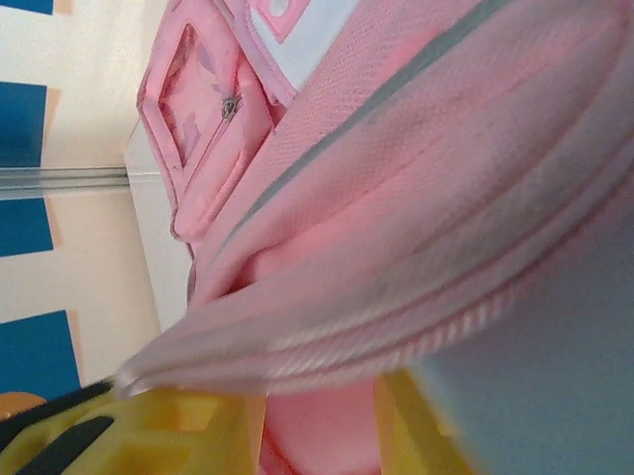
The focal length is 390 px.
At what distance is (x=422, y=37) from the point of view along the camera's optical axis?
0.402ft

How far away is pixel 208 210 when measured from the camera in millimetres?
238

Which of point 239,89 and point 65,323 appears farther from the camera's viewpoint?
point 65,323

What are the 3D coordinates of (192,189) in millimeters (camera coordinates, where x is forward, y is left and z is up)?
(250, 79, 31)

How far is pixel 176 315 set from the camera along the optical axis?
1.982 ft

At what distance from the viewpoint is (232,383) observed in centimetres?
7.4

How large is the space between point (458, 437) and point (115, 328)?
0.755m

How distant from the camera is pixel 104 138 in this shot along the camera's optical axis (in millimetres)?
633

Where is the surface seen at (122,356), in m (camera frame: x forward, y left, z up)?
(0.692, 0.345, -0.214)

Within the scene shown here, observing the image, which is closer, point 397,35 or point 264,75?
point 397,35

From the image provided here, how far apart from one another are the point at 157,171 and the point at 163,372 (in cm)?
55.3

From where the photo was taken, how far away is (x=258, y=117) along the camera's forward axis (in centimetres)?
20.0

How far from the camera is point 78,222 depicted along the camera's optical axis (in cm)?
71.2

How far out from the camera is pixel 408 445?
0.064 metres

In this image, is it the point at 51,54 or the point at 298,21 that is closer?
the point at 298,21

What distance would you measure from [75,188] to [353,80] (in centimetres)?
73.5

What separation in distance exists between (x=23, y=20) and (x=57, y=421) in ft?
1.424

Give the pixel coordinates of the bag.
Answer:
[396,148]
